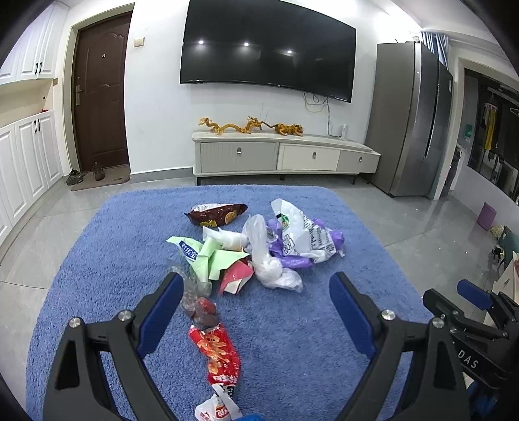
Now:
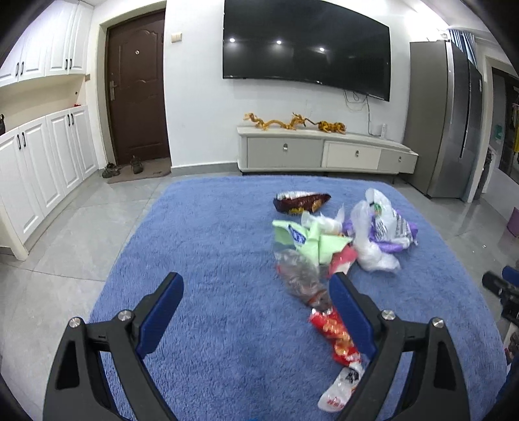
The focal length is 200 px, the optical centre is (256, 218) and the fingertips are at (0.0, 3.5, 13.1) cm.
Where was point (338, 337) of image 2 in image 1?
[208, 356]
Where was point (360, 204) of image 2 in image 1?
[253, 219]
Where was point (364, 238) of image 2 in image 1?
[261, 254]
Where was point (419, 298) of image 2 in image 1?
[333, 317]
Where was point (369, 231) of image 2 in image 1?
[273, 245]
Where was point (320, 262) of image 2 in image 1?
[210, 278]
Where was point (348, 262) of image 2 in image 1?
[239, 279]
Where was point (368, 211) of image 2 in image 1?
[264, 225]
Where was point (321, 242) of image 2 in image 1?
[214, 258]
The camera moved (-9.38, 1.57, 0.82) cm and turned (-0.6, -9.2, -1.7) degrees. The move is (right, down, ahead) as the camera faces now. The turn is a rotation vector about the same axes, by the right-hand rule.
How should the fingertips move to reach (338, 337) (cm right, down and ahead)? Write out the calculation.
Match in image 1: (208, 356)
Lens distortion: too large to triangulate
Estimated depth ≈ 14.0 cm
Right of the camera ≈ 7.1 cm
Down from the camera ≈ 10.4 cm
From the fingertips = (right, down, depth) - fingertips = (7.1, 10.4, 14.0) - (0.0, 3.5, 13.1) = (7.1, 6.9, 0.9) cm
Between the fingers? no
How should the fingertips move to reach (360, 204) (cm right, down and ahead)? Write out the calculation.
Match in image 1: (253, 219)
Lens distortion: too large to triangulate
Estimated depth ≈ 22.2 cm
Right of the camera ≈ 12.8 cm
Down from the camera ≈ -1.6 cm
From the fingertips = (right, down, depth) - fingertips = (12.8, -1.6, 22.2) - (0.0, 3.5, 13.1) = (12.8, -5.1, 9.1) cm
Between the fingers? no
